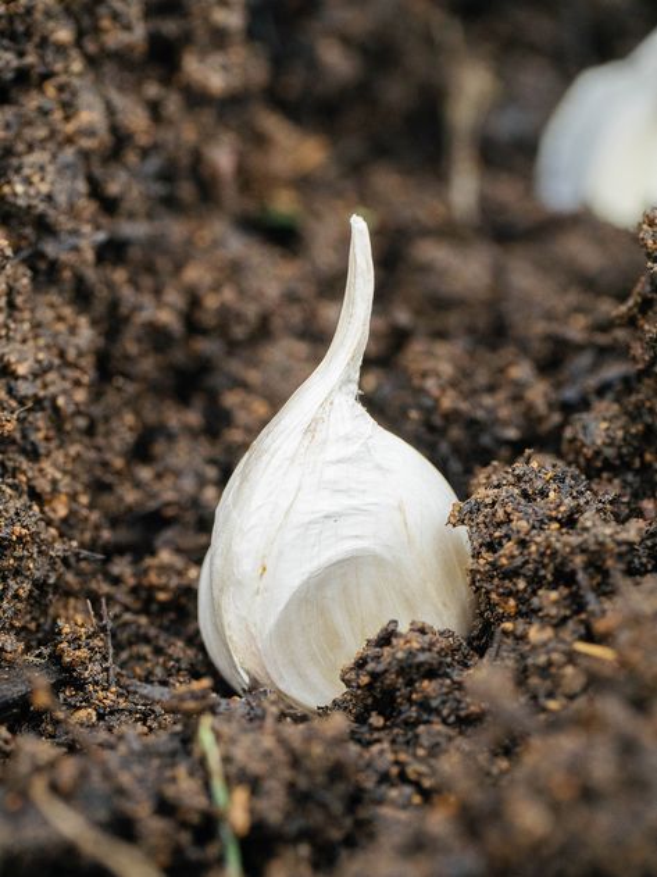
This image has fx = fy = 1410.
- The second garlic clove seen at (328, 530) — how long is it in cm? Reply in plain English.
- At its longest, the second garlic clove seen at (328, 530) measures roughly 4.4 cm.
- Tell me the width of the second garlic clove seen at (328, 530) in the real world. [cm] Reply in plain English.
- The estimated width of the second garlic clove seen at (328, 530) is 2.3 cm.
